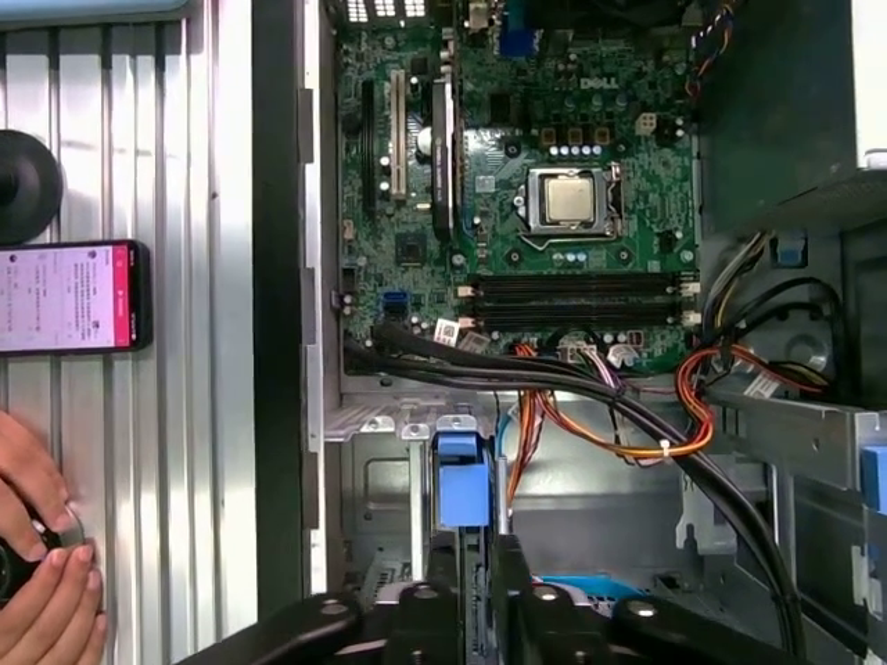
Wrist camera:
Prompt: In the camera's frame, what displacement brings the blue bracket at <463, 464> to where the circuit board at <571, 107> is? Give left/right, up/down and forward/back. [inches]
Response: 3.1 right, 8.4 up, 5.5 forward

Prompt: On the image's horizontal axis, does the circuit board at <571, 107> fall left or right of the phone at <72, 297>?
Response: right

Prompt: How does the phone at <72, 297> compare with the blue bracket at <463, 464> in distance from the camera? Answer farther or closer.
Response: farther

